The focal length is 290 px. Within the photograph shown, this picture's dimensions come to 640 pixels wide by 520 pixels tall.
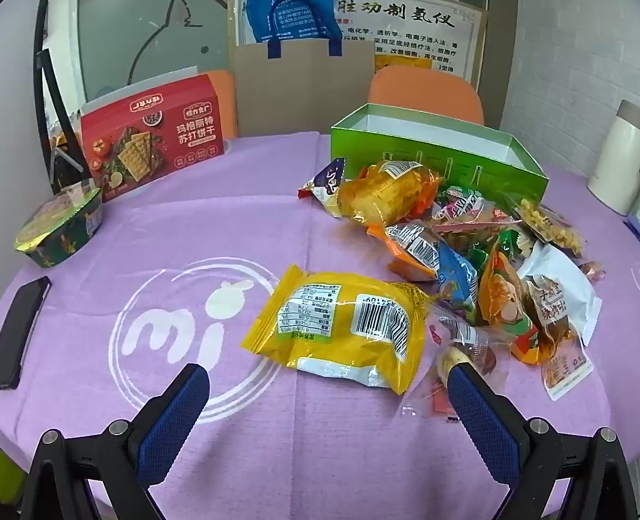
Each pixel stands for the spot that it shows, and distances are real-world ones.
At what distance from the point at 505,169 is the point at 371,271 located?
0.647 ft

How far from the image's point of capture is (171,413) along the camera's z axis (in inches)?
2.84

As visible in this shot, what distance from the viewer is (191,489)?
10.7 centimetres

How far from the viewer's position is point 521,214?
0.819 ft

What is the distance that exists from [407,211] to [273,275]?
128 millimetres

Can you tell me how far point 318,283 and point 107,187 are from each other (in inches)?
15.97

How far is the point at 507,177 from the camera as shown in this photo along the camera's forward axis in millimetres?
263

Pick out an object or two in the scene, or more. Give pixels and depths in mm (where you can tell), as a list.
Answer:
- black phone [18,332]
- purple tablecloth [234,215]: 302 mm
- big yellow snack packet [341,323]: 151 mm
- small clear wrapper [463,351]
- orange-yellow bag [383,192]: 223 mm
- red cracker box [149,136]: 360 mm

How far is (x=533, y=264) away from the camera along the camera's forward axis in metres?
0.205

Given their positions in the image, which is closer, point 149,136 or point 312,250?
point 312,250

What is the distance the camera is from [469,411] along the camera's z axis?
0.082m

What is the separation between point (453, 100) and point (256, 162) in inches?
24.76

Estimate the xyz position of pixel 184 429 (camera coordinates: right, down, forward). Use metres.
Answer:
(-0.047, 0.056, 0.078)

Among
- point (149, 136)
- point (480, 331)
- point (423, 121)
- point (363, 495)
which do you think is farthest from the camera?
point (423, 121)

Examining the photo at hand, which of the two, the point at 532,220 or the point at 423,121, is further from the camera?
the point at 423,121

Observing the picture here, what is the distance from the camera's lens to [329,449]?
13.0cm

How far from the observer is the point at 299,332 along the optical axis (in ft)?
0.511

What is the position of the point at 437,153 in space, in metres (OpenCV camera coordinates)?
(0.124, -0.117, 0.277)
